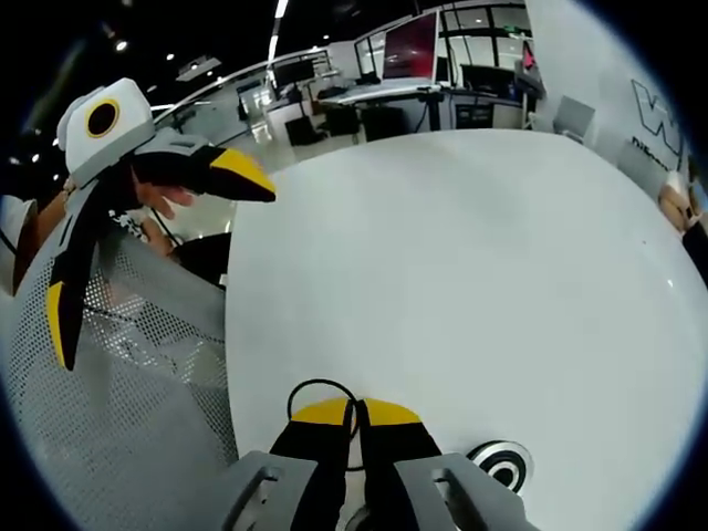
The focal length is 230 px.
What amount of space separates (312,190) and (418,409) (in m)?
0.297

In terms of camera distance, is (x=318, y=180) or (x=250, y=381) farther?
(x=318, y=180)

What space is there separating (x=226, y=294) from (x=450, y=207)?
0.254 meters

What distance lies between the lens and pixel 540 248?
178mm

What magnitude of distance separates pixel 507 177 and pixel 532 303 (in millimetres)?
233

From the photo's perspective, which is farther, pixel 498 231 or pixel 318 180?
pixel 318 180

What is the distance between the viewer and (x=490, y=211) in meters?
0.222

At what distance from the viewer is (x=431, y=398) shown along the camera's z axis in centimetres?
12.1

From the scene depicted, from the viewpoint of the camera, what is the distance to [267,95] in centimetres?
317.4

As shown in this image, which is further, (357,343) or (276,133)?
(276,133)

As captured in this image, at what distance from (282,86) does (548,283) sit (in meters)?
3.659

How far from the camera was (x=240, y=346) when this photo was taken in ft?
0.541

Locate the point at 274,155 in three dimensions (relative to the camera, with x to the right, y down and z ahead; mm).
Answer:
(-1163, -1803, 2836)

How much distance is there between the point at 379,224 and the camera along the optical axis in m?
0.233

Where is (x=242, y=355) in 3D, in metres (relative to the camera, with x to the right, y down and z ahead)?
(-0.088, 0.057, 0.160)

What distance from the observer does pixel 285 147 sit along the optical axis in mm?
2959

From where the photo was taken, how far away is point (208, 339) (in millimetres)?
180
